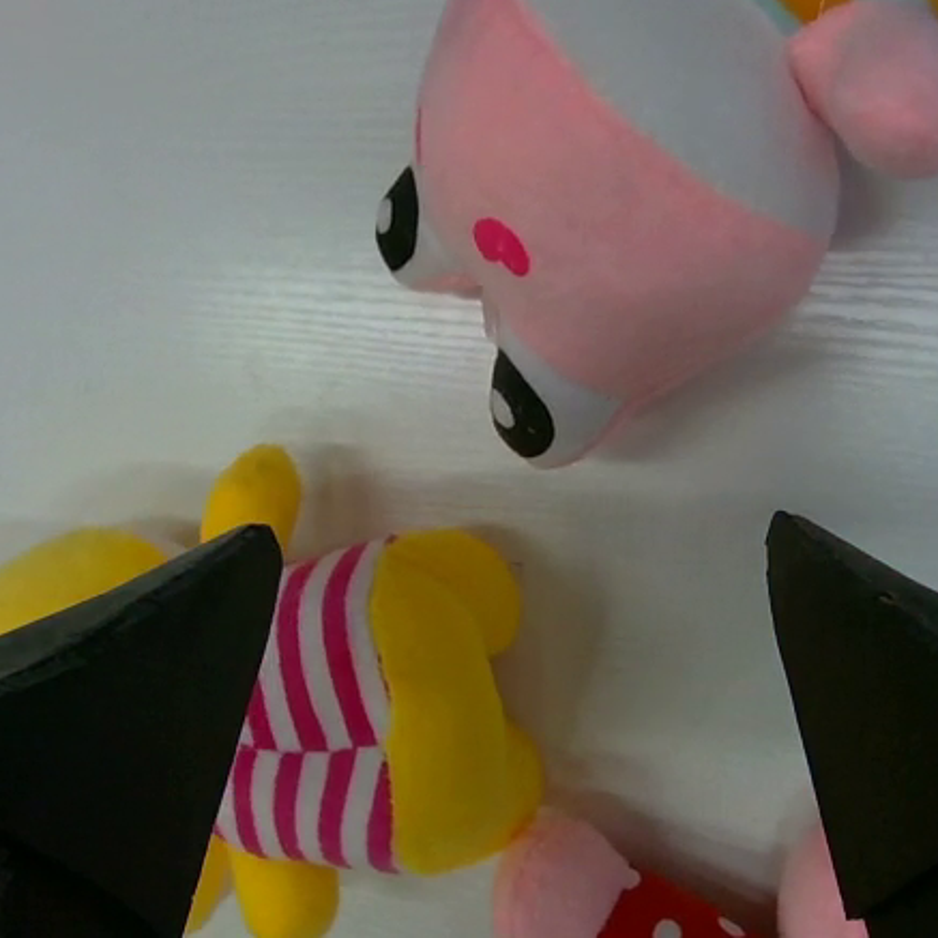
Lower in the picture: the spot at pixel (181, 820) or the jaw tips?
the spot at pixel (181, 820)
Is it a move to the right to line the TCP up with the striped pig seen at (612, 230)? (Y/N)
Y
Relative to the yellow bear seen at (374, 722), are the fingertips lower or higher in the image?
higher
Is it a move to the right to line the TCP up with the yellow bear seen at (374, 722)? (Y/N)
N
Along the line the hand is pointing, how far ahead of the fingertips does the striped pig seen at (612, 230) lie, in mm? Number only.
53
